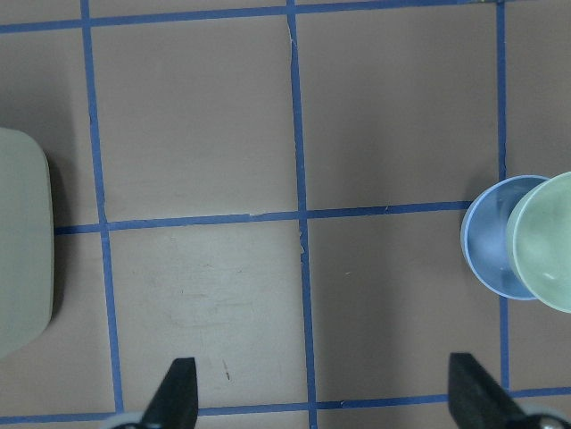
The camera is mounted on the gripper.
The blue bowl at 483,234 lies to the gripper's right.
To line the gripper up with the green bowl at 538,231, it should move 0.272 m to the right and 0.004 m up.
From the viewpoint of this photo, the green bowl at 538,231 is 0.473 m away.
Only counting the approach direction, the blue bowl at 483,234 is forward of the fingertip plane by 0.333 m.
